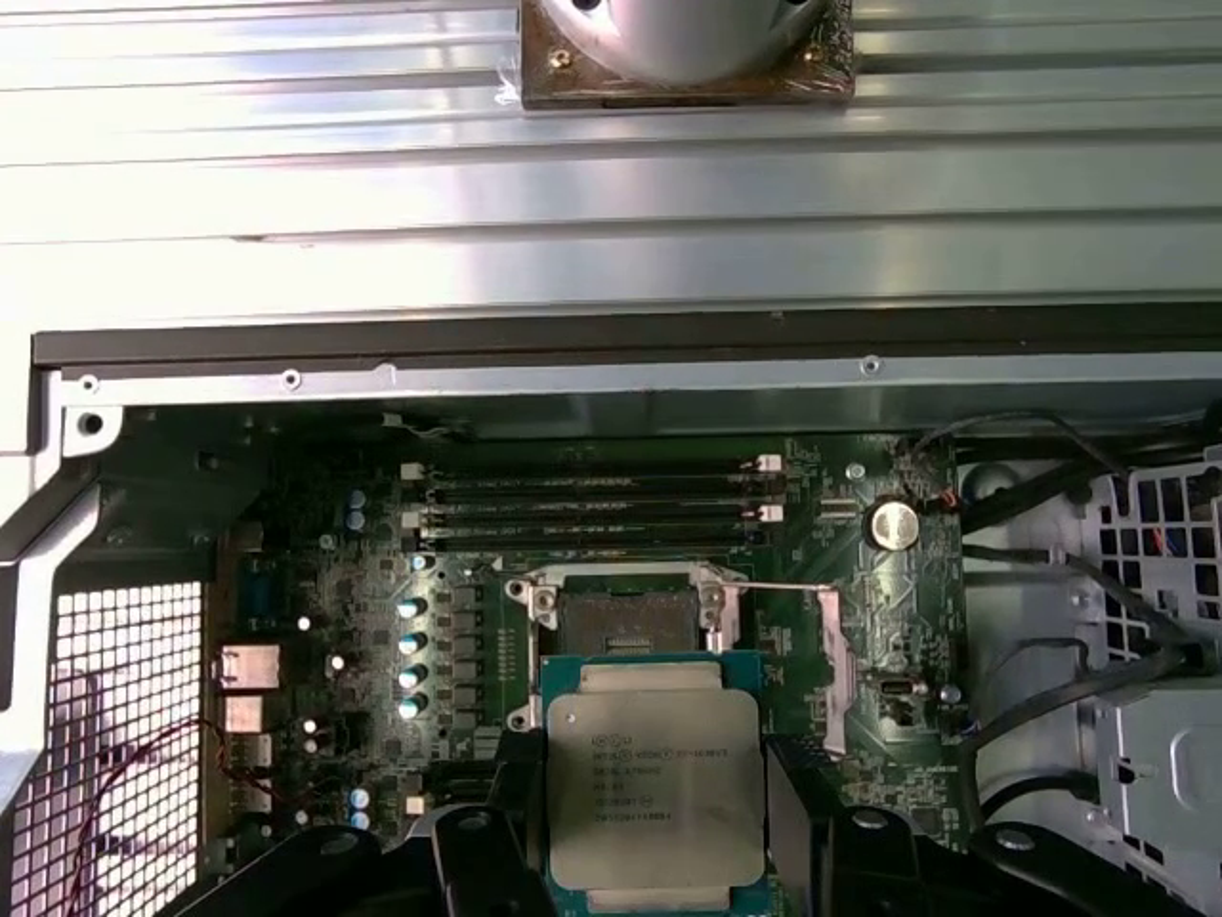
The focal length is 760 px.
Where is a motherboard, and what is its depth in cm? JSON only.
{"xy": [426, 574], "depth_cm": 32.2}
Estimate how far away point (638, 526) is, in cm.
32.2
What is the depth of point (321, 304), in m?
0.339
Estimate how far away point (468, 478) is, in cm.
32.5
